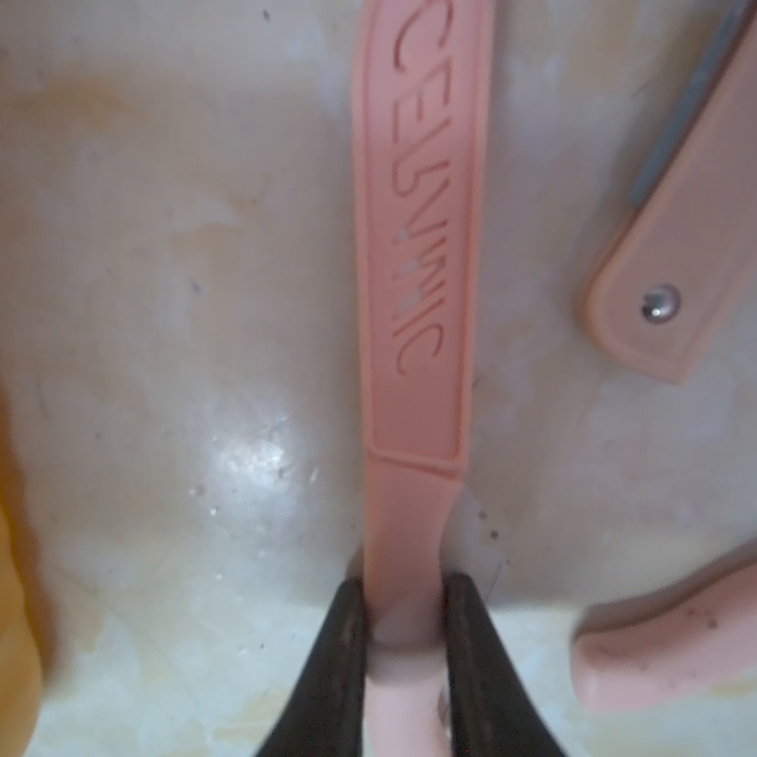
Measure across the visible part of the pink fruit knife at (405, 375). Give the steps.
Real size ≈ 2.0 cm
Edge pixels: (362, 373), (471, 379)
Size in pixels = √((471 − 362)² + (379 − 373)²) = 109 px
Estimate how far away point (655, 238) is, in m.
0.070
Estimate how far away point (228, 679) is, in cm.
10.7
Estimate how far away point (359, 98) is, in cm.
6.4
